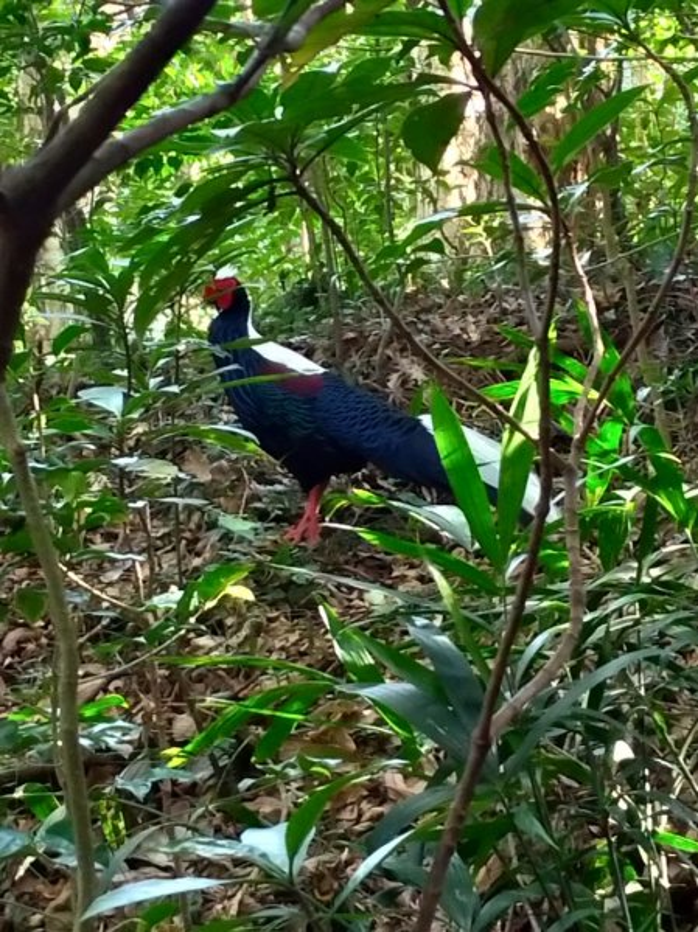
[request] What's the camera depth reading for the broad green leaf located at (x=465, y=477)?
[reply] roughly 1.90 m
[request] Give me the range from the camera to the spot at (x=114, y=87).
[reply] roughly 1.22 m
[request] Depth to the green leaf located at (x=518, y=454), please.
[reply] roughly 1.86 m
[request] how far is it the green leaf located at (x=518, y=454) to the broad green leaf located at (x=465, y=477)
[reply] roughly 0.07 m
